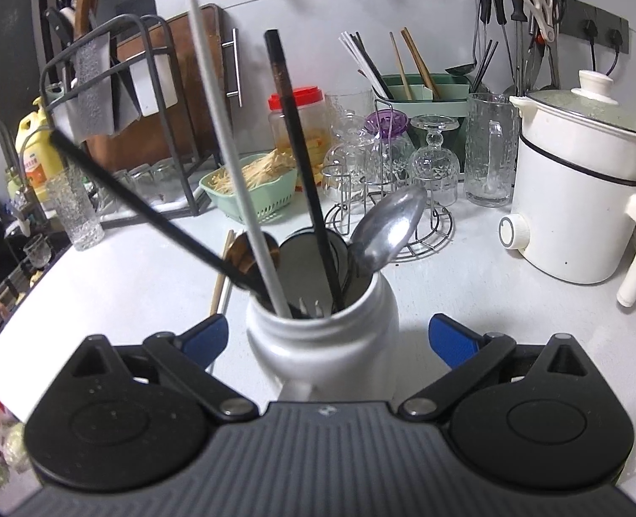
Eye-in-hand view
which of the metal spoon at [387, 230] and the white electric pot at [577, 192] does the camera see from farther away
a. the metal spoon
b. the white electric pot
b
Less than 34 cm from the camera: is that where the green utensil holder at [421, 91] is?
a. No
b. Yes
a
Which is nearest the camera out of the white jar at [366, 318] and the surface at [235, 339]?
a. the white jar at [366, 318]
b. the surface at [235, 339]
a
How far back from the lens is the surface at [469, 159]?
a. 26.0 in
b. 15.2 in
b
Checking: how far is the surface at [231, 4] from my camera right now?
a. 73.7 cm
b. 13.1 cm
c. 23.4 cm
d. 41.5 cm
d
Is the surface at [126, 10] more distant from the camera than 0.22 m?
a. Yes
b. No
a
